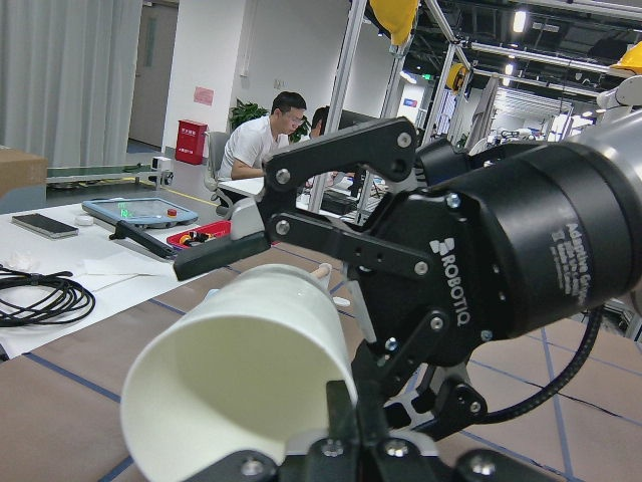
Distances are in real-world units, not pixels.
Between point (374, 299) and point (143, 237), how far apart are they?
1163 millimetres

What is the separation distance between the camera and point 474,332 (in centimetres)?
20.2

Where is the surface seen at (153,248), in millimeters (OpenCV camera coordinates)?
(-447, 15, 1227)

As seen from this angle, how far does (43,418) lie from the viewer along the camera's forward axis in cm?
52.4

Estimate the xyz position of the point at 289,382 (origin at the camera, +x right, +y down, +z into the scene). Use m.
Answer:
(-0.015, 0.063, 0.210)

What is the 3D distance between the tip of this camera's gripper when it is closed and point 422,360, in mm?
45

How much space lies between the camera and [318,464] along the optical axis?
0.353ft

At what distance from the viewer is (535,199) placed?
180 millimetres

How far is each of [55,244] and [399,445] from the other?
1.240 meters

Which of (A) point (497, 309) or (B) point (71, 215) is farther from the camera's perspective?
(B) point (71, 215)

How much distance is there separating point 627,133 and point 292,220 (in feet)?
0.476

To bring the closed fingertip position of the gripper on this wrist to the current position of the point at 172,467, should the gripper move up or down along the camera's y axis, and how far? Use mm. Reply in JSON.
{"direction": "down", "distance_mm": 22}

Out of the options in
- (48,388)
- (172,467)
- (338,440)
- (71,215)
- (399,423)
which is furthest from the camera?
(71,215)

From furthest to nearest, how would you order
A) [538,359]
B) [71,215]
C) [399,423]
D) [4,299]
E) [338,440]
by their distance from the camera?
[71,215] → [538,359] → [4,299] → [399,423] → [338,440]

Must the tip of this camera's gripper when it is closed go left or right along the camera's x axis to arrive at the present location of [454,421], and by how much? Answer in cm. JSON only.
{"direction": "right", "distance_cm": 4.7}

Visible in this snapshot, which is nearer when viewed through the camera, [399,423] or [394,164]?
[394,164]

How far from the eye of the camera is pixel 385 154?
0.180m

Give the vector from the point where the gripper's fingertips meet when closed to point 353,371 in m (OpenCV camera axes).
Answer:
(0.001, -0.001, 0.046)

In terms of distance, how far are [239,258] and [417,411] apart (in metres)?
0.110

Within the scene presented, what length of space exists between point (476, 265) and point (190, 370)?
0.127m

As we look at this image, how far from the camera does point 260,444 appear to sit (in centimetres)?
18.5

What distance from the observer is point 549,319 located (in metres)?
0.184

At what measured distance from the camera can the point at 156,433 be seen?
16.7 centimetres

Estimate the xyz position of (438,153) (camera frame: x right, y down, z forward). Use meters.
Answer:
(0.064, -0.050, 0.257)

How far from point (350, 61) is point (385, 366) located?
1271 millimetres

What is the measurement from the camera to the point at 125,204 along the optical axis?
1.468m

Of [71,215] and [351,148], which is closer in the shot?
[351,148]
